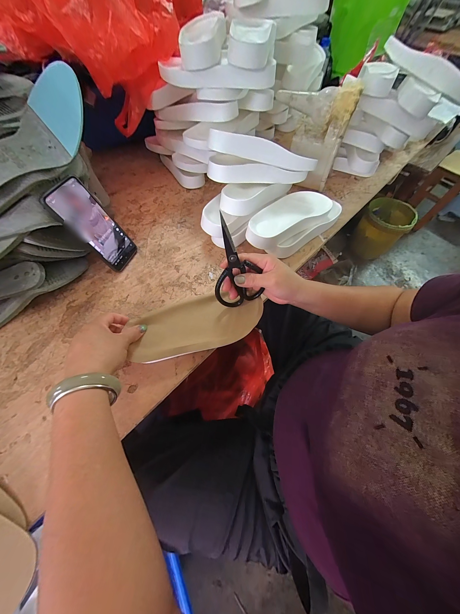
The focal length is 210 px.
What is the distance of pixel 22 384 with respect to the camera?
0.325 metres

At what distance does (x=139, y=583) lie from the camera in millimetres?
146

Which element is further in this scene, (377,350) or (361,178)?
(361,178)

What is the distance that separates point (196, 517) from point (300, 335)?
1.395ft

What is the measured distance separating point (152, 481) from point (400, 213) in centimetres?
174.4

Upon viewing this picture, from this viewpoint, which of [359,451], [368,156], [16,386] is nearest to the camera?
[359,451]

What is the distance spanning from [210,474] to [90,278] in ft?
1.486

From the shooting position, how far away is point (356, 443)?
17.4cm

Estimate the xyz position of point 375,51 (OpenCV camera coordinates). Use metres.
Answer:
(0.581, -1.019, 0.824)

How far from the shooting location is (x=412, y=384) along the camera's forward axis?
178 millimetres

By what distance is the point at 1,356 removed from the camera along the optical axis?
0.345 meters

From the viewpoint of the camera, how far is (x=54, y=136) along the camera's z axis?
318 mm

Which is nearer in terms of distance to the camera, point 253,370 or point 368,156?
point 368,156

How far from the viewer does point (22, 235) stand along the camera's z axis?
1.116 feet

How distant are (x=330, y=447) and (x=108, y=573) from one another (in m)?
0.190

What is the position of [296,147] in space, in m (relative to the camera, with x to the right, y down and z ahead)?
(0.172, -0.408, 0.530)

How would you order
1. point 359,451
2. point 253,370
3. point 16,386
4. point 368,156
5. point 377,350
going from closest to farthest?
point 359,451 < point 377,350 < point 16,386 < point 368,156 < point 253,370

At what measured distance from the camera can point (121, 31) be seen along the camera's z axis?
36.5 centimetres

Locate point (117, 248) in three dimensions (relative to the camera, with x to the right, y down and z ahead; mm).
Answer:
(-231, -121, 425)

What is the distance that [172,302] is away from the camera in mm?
410

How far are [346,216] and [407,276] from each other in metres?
1.164

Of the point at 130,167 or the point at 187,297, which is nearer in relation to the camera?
the point at 187,297

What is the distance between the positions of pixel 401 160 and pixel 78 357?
3.462 feet
